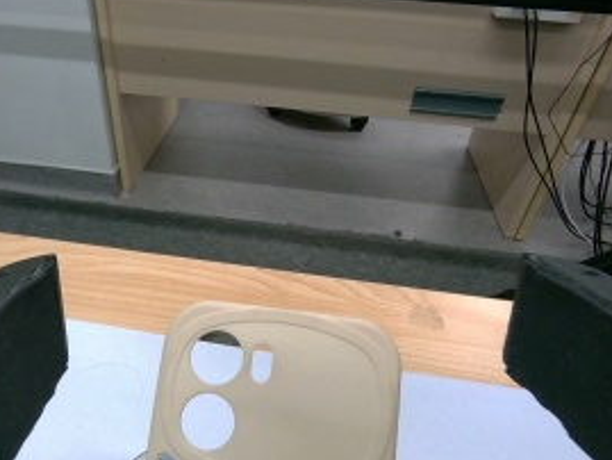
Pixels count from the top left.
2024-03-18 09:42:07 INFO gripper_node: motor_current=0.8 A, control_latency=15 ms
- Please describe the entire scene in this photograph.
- A beige phone case with camera cutouts lies on a white surface over a light wood-grain tabletop, with a dark gripper finger on either side. Beyond the table, a beige desk stands on a grey floor. Black cables hang down on the right side of the view.
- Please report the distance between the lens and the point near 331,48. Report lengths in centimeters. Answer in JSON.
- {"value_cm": 122.3}
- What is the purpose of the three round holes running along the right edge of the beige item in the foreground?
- There are two large round holes, on the left side.
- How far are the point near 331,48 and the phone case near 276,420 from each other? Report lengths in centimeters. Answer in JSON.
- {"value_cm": 117.5}
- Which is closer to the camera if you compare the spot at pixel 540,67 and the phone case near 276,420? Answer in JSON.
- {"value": "phone case near 276,420"}
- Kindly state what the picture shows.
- The picture shows a beige phone case on a table between two dark gripper fingers, with a desk and hanging cables in the background.
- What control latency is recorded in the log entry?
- The recorded control latency is 15 ms.
